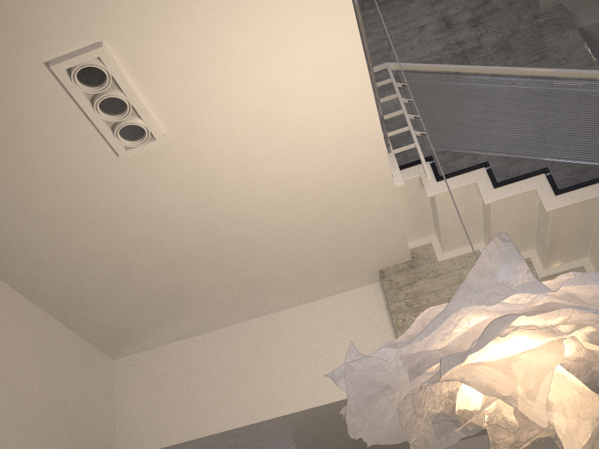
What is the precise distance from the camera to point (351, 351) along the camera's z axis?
68.5 inches

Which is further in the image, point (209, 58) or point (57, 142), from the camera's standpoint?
point (57, 142)

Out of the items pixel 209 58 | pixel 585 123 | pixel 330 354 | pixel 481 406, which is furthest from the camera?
pixel 330 354

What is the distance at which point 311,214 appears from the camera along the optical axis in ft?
13.6

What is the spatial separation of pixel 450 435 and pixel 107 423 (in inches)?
129

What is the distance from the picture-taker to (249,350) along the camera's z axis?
4.98 m

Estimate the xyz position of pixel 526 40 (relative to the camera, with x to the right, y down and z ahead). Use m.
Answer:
(1.85, -1.50, 5.64)

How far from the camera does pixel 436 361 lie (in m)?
1.61

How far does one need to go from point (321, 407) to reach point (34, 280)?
2131 millimetres

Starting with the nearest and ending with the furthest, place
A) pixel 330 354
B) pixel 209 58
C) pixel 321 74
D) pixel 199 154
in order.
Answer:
pixel 209 58, pixel 321 74, pixel 199 154, pixel 330 354

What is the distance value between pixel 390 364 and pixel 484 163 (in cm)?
263

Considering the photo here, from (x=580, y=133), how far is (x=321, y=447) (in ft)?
10.4

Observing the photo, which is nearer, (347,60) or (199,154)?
(347,60)

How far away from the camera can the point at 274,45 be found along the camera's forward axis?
306 cm

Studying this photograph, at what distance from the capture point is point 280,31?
9.86 feet

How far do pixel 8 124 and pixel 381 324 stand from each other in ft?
9.36

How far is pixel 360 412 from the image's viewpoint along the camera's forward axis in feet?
6.03

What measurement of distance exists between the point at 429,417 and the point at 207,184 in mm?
2085

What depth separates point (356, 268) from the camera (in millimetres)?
4784

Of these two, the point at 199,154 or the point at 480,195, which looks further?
the point at 480,195

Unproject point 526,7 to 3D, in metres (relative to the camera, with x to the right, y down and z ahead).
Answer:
(1.91, -1.81, 5.83)

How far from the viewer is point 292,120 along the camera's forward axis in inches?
136

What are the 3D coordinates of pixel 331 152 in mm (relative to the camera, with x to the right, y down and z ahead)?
(177, -394, 3721)
